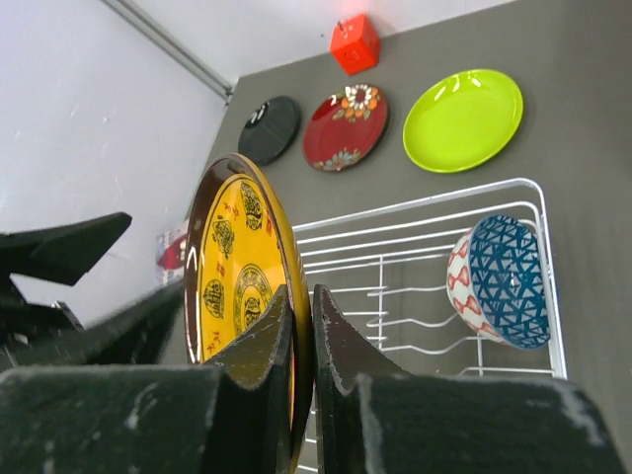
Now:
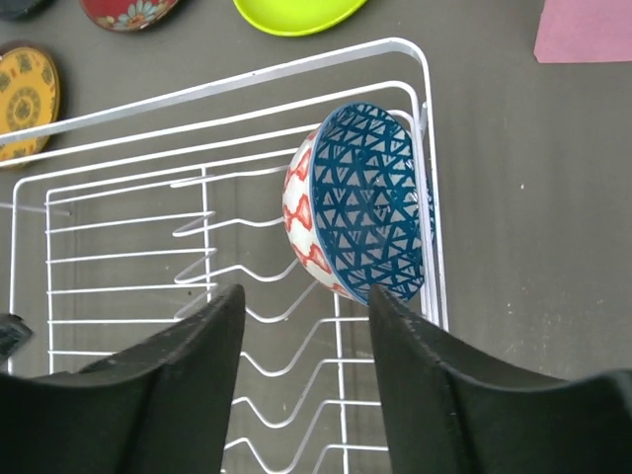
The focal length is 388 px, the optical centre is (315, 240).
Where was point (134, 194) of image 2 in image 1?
[327, 275]
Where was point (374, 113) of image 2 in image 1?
[508, 221]
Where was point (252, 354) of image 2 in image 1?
hidden
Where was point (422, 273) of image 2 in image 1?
[548, 332]
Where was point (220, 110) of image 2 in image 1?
[392, 220]
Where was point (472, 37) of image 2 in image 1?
[584, 170]
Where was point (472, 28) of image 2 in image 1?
[584, 164]
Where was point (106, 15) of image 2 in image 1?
[318, 161]
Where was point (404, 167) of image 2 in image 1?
[532, 258]
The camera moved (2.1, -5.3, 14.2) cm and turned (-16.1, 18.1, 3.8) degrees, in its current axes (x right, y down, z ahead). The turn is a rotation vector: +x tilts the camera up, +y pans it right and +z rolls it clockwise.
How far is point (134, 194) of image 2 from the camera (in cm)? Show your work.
Same point in image 1: (327, 275)
Lens distortion: small
With the camera's turn undone = (327, 275) rotated by (16.1, -18.1, -3.8) degrees = (198, 167)
Parallax in x = 198 − 134 = 64 px
Pixels from centre = 198 − 315 = -117 px
Depth = (focal length × move right − pixels from centre × move ahead) / parallax = (388 × 2.1 − (-117) × 14.2) / 64 = (814.8 − (-1661.4)) / 64 = 2476.2 / 64 = 38.7 cm
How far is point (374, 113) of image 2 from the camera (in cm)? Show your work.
Same point in image 1: (508, 221)
Lens distortion: small
With the camera's turn undone = (508, 221) rotated by (16.1, -18.1, -3.8) degrees = (373, 105)
Parallax in y = 105 − 113 = -8 px, too small to triangulate
Estimated depth ≈ 22.8 cm
